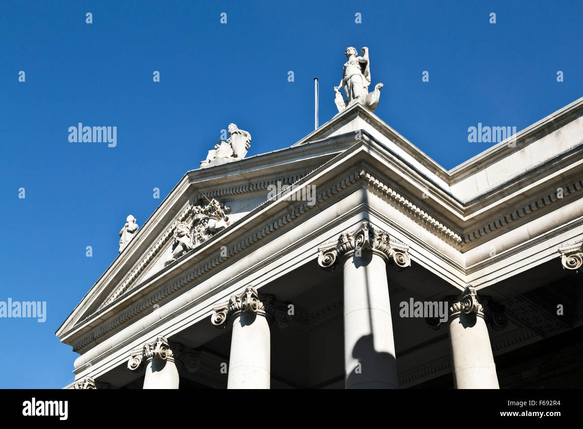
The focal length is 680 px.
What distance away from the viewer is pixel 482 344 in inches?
728

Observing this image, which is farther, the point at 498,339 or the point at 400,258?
the point at 498,339

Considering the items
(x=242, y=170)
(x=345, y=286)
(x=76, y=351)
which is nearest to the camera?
(x=345, y=286)

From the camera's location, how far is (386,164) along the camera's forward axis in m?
18.1

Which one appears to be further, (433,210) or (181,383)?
(181,383)

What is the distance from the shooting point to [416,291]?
19.6 meters

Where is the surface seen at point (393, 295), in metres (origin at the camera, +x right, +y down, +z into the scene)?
(3.33, 2.67, 22.17)

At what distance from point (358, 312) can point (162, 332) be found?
341 inches

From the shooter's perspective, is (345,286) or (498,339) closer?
(345,286)

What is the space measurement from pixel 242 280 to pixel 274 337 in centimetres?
500

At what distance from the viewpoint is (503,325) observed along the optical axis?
779 inches

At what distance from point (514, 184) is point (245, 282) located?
828 centimetres

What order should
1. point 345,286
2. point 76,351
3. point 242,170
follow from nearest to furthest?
point 345,286 < point 242,170 < point 76,351

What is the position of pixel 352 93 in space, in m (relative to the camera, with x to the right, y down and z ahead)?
(2.06, -4.08, 22.73)

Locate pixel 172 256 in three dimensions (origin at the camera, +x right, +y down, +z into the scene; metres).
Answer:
(-4.17, 1.49, 23.78)

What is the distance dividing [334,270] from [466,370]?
4.45 metres

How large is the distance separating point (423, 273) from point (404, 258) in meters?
1.35

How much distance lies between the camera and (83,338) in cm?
2641

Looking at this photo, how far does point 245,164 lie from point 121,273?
7.75 meters

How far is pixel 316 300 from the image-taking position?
77.3 ft

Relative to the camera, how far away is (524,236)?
19.0 m

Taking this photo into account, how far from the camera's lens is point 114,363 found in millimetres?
24250

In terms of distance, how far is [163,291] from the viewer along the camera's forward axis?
23188mm
